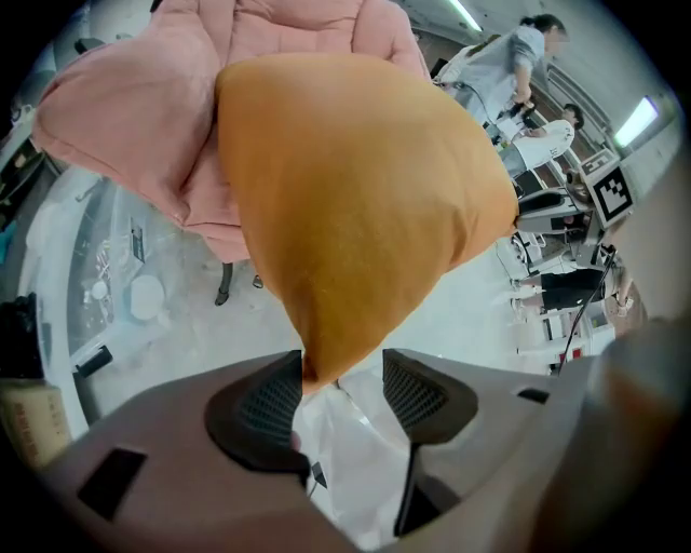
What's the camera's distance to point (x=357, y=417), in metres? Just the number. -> 0.461
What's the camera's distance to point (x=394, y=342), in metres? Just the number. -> 0.588
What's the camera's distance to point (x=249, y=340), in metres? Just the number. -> 0.474
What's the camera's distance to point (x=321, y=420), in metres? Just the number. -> 0.441
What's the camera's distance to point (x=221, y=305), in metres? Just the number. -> 0.481
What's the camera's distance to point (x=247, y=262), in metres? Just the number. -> 0.539
